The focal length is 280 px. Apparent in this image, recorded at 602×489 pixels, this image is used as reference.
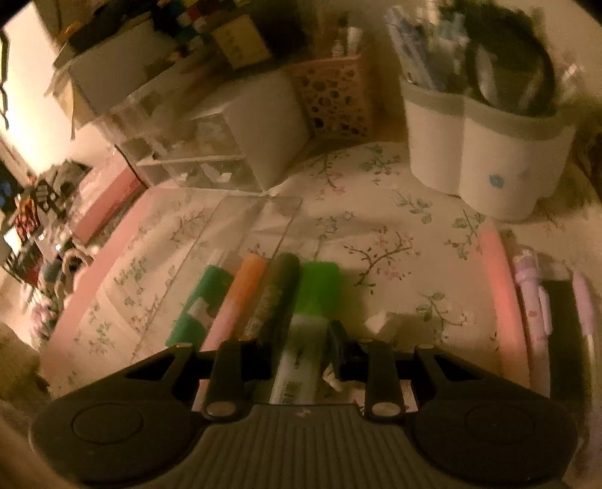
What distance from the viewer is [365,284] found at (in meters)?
0.18

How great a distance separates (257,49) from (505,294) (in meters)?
0.28

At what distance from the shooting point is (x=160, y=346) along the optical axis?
0.20 m

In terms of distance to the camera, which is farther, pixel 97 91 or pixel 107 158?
pixel 107 158

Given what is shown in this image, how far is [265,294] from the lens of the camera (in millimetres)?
173

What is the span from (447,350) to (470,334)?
1.7cm

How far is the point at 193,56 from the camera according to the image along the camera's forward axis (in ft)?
0.69

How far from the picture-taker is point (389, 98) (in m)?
0.26

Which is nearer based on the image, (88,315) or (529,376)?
(529,376)

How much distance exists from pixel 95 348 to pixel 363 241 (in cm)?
28.2

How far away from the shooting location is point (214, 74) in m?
0.24

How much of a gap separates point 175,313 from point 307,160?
18.4 cm

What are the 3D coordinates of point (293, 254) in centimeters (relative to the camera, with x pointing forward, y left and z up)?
(21.4, 0.8, 0.6)

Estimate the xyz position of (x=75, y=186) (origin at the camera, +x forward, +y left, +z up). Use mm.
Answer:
(530, 595, 194)

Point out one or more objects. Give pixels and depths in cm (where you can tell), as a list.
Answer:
- green-capped highlighter (316, 286): 17.0 cm
- white eraser (380, 324)
- pink pen (500, 293): 13.8 cm
- box (260, 211): 24.9 cm

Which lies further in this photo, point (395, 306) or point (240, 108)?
point (240, 108)

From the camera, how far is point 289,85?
24.5cm

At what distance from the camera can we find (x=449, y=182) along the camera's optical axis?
189mm
